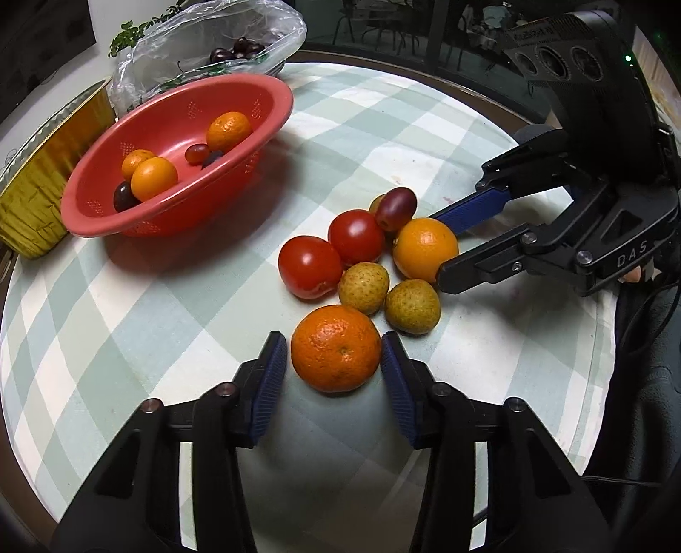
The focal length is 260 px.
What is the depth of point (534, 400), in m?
0.11
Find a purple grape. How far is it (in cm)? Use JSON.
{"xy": [397, 209], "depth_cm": 12.6}
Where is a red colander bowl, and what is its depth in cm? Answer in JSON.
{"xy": [273, 92], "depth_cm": 15.7}
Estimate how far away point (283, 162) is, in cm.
19.3
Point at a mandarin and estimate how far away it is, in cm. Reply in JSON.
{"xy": [336, 348], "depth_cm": 9.7}
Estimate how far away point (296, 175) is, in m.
0.19
